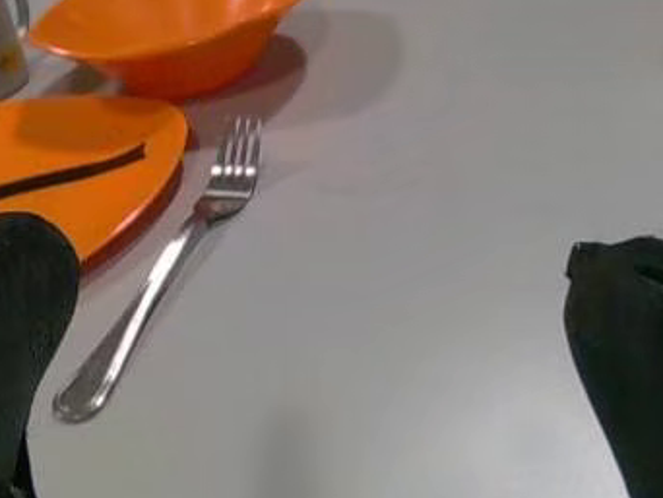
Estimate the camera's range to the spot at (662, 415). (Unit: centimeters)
8.5 cm

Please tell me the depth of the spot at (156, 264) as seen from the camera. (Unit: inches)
14.0 in

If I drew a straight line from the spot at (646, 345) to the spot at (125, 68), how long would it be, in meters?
0.406 m

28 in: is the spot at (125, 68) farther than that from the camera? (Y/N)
N

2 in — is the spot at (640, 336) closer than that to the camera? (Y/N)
N

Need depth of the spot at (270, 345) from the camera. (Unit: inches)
12.2 in

